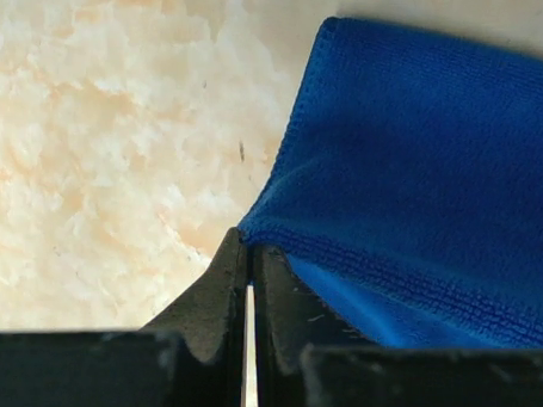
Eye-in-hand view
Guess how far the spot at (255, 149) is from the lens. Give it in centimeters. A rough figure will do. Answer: Roughly 22 cm.
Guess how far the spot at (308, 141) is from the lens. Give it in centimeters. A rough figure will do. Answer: Roughly 18 cm.
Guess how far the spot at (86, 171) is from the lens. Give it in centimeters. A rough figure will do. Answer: Roughly 27 cm.
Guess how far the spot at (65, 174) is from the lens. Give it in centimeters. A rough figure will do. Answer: Roughly 27 cm.
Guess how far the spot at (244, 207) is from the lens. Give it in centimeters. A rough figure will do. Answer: Roughly 23 cm.
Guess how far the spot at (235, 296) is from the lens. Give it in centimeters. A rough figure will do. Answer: Roughly 10 cm.
